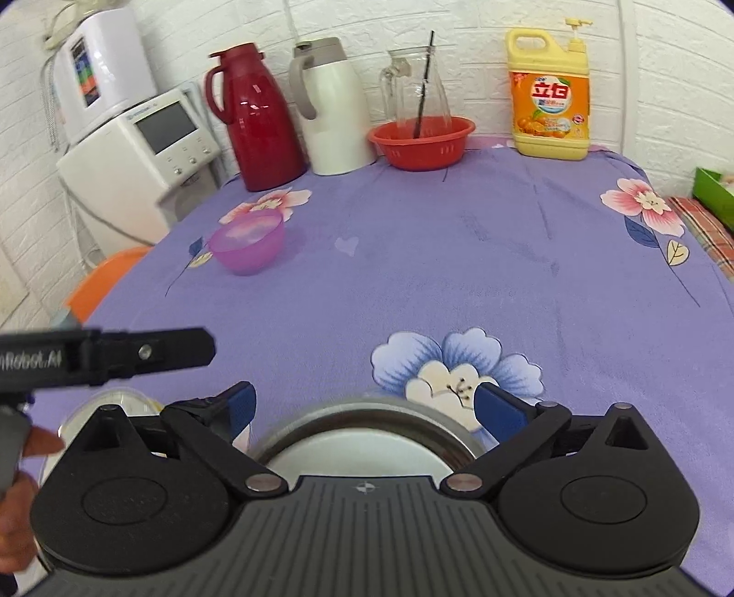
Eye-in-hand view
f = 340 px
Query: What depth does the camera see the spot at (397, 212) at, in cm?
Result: 43.3 cm.
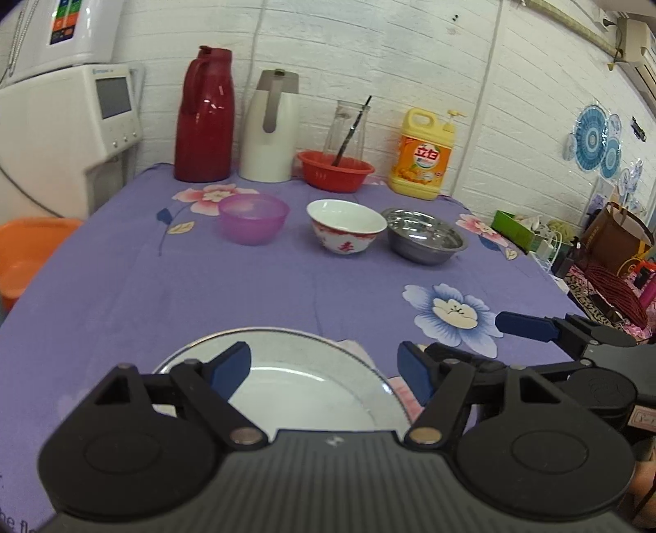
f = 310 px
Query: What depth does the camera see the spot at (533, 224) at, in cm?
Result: 91.0 cm.
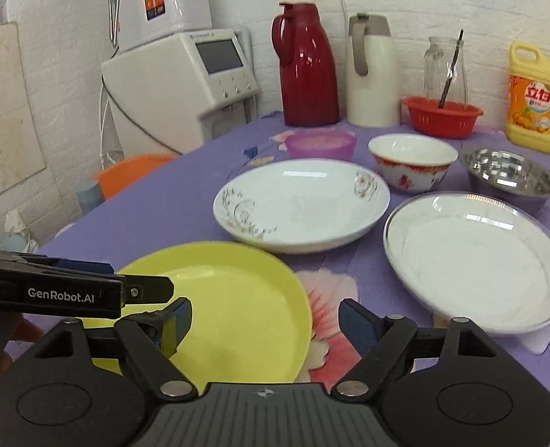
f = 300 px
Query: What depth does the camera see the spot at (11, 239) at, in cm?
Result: 57.8 cm.
